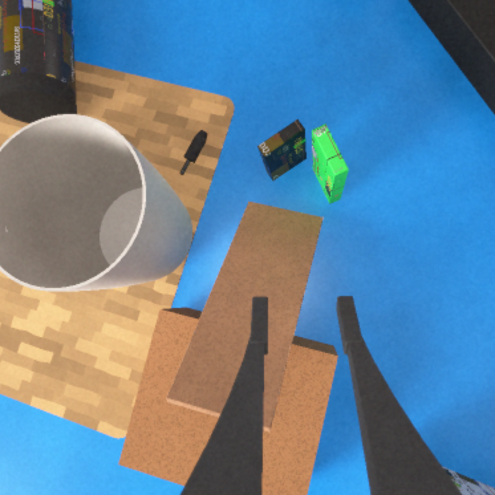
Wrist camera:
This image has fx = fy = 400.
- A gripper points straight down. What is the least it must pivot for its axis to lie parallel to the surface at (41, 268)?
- 3 degrees
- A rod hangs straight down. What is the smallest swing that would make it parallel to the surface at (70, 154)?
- 4 degrees
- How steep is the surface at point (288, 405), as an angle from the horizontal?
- 0 degrees
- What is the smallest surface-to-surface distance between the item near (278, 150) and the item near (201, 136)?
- 5.7 cm
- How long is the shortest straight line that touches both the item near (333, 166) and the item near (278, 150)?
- 0.9 cm
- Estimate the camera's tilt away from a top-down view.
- 12 degrees
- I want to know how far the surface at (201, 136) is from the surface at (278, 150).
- 8.5 cm
